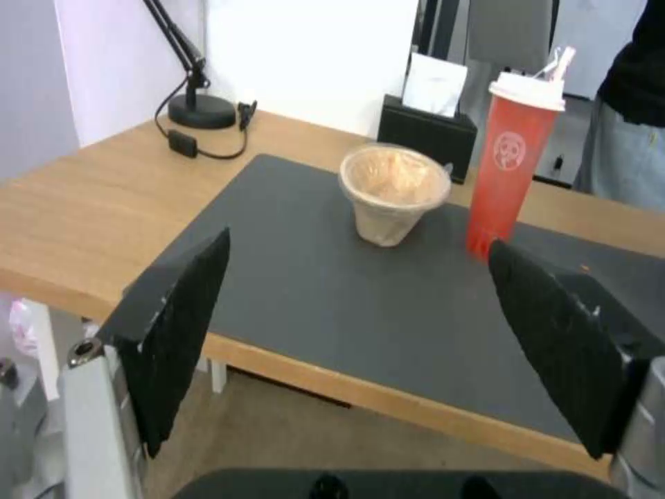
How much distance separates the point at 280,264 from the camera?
1.279ft

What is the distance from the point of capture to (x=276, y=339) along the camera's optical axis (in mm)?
304

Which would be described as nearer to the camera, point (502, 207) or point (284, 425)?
point (502, 207)

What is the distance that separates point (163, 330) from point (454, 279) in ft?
1.288

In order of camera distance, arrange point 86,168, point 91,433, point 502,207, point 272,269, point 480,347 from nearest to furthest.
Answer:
point 91,433 < point 480,347 < point 272,269 < point 502,207 < point 86,168

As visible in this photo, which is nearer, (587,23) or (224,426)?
(224,426)

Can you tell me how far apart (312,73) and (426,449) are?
102.2 cm

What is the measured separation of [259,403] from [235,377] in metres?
0.140

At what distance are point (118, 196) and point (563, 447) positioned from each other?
536 mm

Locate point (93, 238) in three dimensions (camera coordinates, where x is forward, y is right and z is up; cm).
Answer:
(37.6, -27.0, 1.0)

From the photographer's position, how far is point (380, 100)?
858mm

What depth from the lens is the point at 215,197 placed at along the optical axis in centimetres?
48.3

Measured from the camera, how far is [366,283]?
390 millimetres

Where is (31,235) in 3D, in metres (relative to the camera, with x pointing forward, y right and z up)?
(0.363, -0.329, 0.012)

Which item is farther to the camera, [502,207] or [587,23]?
[587,23]

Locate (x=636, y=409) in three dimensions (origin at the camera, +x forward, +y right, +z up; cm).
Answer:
(7.5, 6.8, -2.7)

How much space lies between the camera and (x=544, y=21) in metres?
1.585

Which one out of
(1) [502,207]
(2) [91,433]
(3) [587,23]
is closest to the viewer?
(2) [91,433]

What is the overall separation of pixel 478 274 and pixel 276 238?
0.267m

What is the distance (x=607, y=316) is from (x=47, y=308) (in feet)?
1.466

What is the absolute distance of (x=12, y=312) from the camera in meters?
0.845

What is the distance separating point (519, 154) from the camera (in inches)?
16.34

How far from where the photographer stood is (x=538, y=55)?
169.5 cm
